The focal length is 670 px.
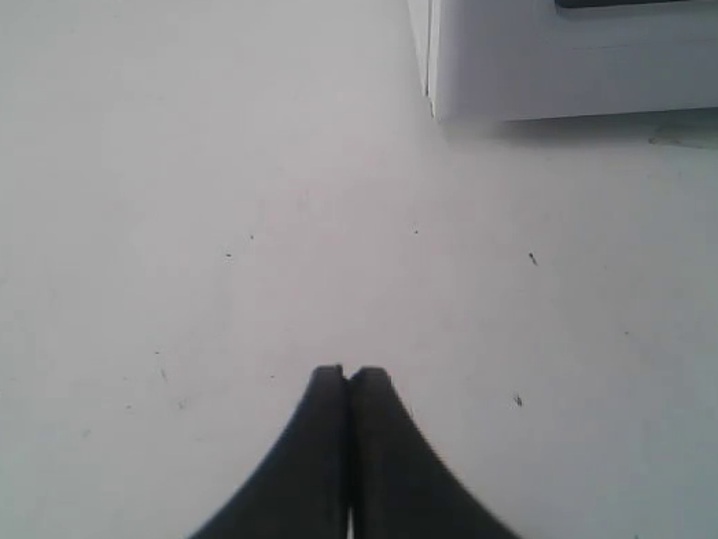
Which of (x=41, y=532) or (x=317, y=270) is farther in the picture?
(x=317, y=270)

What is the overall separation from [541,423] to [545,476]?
20 millimetres

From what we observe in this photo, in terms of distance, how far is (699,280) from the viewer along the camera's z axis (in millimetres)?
286

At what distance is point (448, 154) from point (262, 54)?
5.89 inches

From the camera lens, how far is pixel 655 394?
0.816ft

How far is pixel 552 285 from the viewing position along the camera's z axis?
286 millimetres

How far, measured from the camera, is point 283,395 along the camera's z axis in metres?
0.253

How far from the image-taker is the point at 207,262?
0.302 m

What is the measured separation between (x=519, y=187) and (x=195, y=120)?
18.2 centimetres

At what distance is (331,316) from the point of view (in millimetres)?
279

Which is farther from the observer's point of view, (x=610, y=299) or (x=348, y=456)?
(x=610, y=299)

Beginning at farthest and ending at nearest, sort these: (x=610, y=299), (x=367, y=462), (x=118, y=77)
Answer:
(x=118, y=77) > (x=610, y=299) > (x=367, y=462)

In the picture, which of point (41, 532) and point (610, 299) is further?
point (610, 299)

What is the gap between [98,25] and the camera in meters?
0.449

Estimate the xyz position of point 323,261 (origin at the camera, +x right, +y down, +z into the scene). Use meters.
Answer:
(-0.016, -0.004, 0.301)

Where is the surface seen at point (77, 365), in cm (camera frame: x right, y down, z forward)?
(-11.0, 3.7, 26.4)

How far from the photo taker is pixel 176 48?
1.400ft

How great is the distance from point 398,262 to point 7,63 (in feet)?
0.970

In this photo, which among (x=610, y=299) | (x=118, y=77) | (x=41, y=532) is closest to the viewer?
(x=41, y=532)

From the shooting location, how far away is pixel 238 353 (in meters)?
0.267

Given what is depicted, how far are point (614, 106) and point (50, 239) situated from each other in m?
0.273

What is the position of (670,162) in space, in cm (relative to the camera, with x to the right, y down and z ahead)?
(15.4, -5.3, 34.0)
